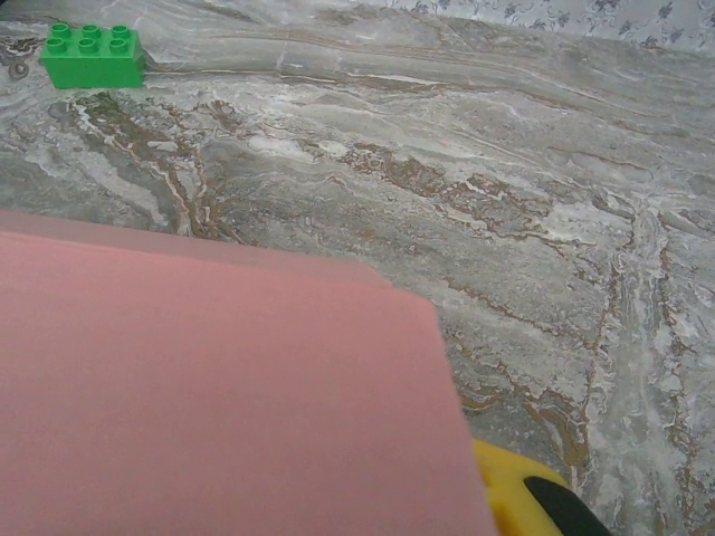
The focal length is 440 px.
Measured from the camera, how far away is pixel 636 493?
16.1 centimetres

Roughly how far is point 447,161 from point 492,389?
139mm

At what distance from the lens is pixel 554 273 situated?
219mm

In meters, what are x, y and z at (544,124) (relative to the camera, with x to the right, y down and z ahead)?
(0.127, -0.098, 0.296)

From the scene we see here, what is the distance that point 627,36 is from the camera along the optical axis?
1.380 ft

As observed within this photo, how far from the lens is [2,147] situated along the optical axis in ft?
0.730

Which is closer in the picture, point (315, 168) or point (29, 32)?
point (315, 168)

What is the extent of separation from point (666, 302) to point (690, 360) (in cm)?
3.1

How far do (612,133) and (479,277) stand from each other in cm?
17.6

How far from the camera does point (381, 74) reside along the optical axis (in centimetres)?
30.6

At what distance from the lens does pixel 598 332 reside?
201 millimetres

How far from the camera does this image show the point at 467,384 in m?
0.178

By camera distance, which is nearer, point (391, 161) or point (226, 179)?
point (226, 179)

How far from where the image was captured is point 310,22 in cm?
33.7

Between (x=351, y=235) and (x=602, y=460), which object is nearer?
(x=602, y=460)

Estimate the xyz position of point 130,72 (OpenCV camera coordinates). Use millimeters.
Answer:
(-136, -117, 256)

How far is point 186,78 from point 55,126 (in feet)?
0.266

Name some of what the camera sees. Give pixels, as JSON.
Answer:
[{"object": "paper box", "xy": [212, 391]}]
